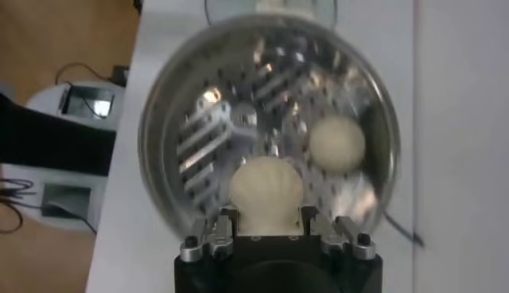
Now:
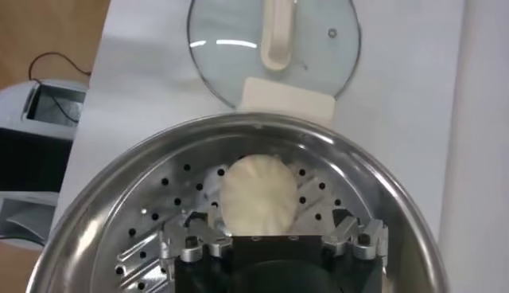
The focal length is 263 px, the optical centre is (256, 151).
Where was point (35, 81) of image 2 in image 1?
[66, 84]
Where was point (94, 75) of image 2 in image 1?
[138, 44]
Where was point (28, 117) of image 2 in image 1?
[62, 113]
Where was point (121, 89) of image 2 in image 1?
[159, 53]
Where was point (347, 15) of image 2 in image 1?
out of view
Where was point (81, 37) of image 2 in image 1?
[100, 49]
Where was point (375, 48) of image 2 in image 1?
[349, 10]
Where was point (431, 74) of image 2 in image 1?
[394, 26]
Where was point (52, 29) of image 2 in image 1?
[74, 44]
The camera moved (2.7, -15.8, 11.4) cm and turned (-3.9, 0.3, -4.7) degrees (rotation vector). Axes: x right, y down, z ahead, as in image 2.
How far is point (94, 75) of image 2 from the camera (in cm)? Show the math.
Same point in image 1: (138, 44)
Lens distortion: small
With the camera's turn undone = (138, 44) rotated by (3.9, -0.3, 4.7) degrees = (143, 12)
Disparity in y = 12 − 75 = -63 px
Pixels from centre = 12 − 151 = -139 px
Depth = (focal length × move down − pixels from centre × move ahead) ÷ disparity = (263 × (-15.8) − (-139) × 11.4) ÷ (-63) = (-4155.4 − (-1584.6)) ÷ (-63) = -2570.8 ÷ (-63) = 40.8 cm
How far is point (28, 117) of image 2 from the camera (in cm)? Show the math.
Same point in image 1: (62, 113)
Lens distortion: small
With the camera's turn undone = (62, 113) rotated by (3.9, -0.3, 4.7) degrees = (62, 78)
Disparity in y = 78 − 117 = -39 px
Pixels from centre = 78 − 151 = -73 px
Depth = (focal length × move down − pixels from centre × move ahead) ÷ disparity = (263 × (-15.8) − (-73) × 11.4) ÷ (-39) = (-4155.4 − (-832.2)) ÷ (-39) = -3323.2 ÷ (-39) = 85.2 cm
